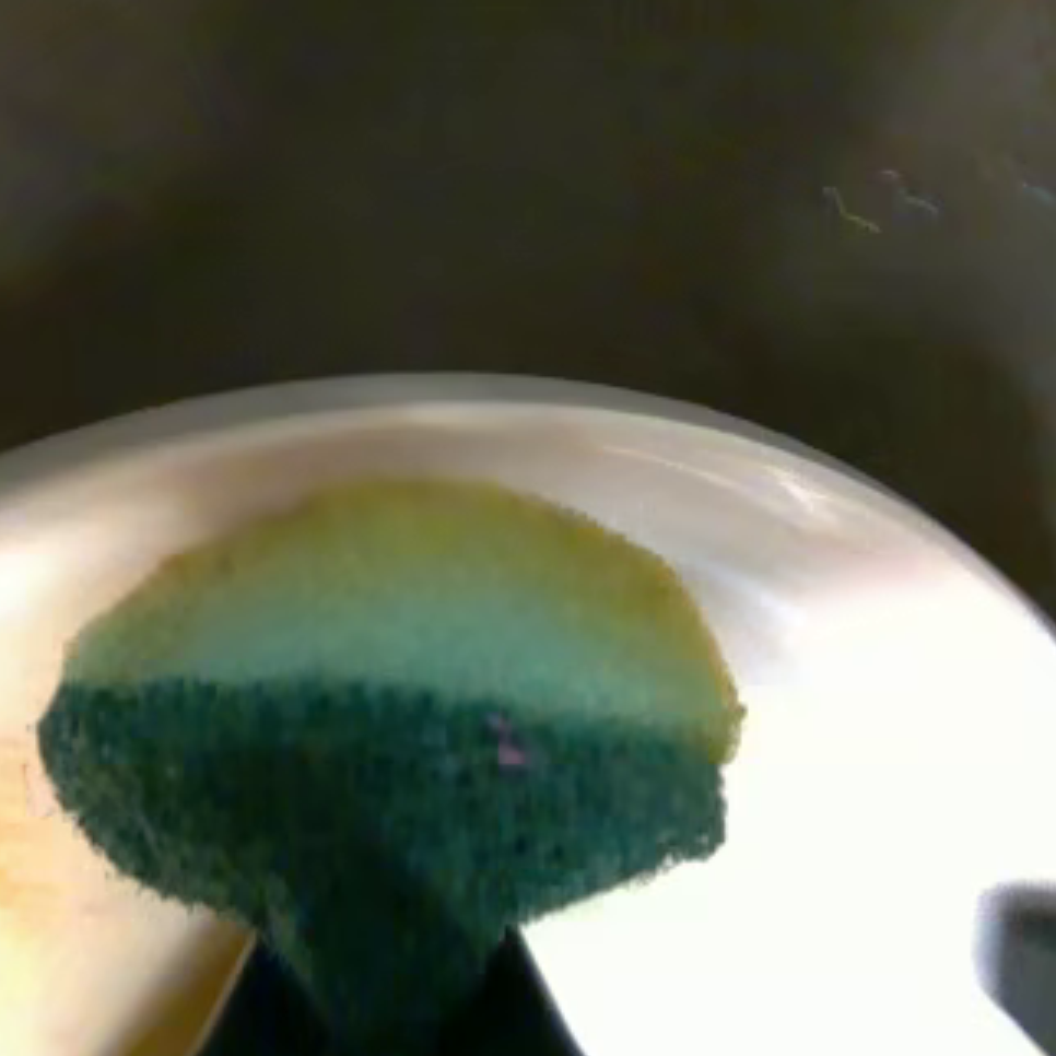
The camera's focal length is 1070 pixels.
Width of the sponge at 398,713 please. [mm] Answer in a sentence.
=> A gripper closing on the sponge at 398,713 needs an opening of about 46mm.
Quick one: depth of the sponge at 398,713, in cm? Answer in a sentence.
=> The camera is separated from the sponge at 398,713 by 7.5cm.
